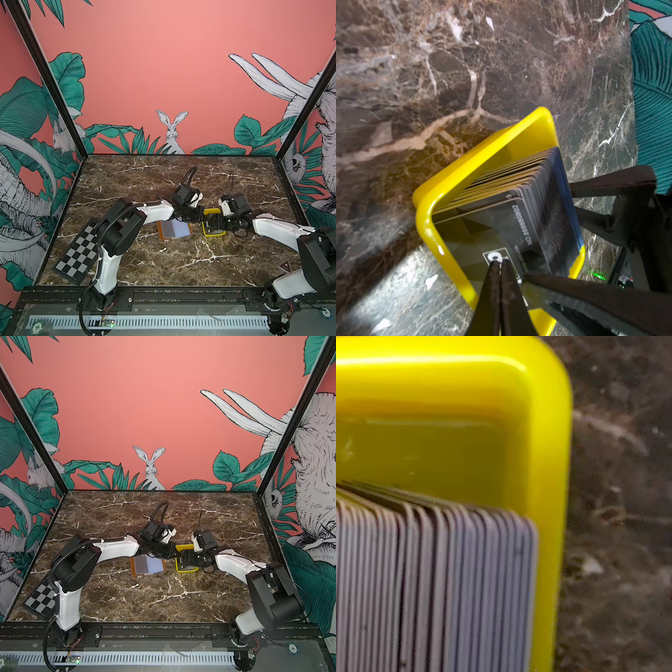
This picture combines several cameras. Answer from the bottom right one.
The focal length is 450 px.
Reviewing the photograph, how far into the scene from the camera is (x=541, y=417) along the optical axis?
2.80 inches

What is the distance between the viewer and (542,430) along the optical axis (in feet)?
0.234

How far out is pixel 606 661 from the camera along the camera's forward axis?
0.381 feet

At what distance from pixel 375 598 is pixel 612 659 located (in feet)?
0.206

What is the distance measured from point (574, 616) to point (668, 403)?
0.048 m

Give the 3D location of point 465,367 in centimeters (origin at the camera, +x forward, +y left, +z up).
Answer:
(7.2, 0.6, 2.0)

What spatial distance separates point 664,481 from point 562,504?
0.149 ft

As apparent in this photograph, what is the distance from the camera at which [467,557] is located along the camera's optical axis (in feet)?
0.238

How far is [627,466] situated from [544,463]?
0.144 feet

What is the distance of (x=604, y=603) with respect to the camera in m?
0.115

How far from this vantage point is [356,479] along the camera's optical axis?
11.1cm

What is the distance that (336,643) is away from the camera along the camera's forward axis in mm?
75

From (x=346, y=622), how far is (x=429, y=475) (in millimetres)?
45

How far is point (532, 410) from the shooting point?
7.1 cm

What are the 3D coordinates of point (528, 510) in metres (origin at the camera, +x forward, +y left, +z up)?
(0.074, -0.003, -0.001)

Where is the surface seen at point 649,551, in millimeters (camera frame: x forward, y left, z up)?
(113, -29, -9)

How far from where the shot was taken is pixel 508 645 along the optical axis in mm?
74

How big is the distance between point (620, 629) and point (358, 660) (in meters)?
0.062
